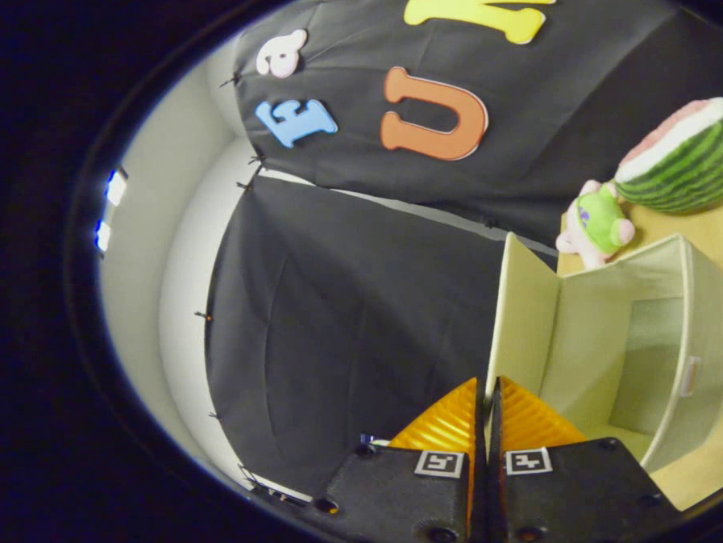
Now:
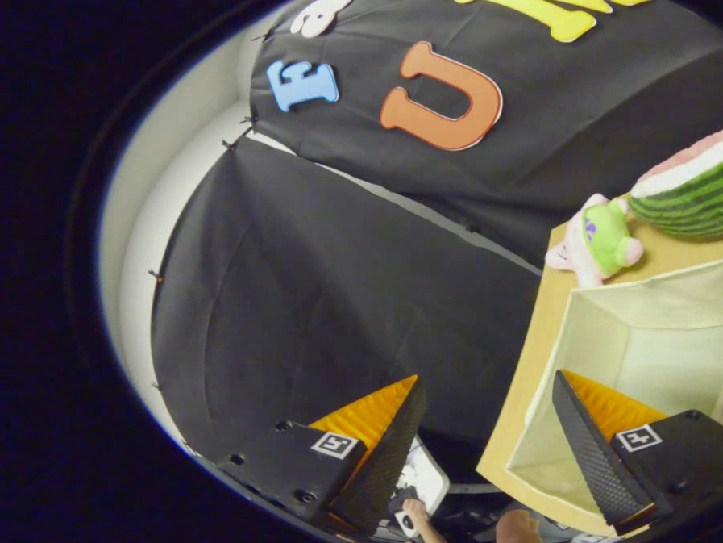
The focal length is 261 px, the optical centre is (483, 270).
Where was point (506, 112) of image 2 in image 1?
[492, 119]
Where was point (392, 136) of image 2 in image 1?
[397, 156]
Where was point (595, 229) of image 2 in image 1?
[588, 216]
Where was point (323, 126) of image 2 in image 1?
[330, 155]
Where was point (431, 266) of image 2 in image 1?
[460, 266]
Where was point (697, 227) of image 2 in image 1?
[676, 203]
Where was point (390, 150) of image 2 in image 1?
[399, 168]
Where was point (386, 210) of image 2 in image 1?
[408, 222]
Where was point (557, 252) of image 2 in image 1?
[564, 238]
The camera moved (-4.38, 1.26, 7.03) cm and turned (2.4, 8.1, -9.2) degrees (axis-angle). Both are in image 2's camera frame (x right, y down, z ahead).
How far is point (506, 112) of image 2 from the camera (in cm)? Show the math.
In image 1: (492, 119)
Lens distortion: too large to triangulate
Depth ≈ 49.0 cm
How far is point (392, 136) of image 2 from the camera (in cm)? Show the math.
In image 1: (397, 156)
Lens distortion: too large to triangulate
Depth ≈ 64.8 cm
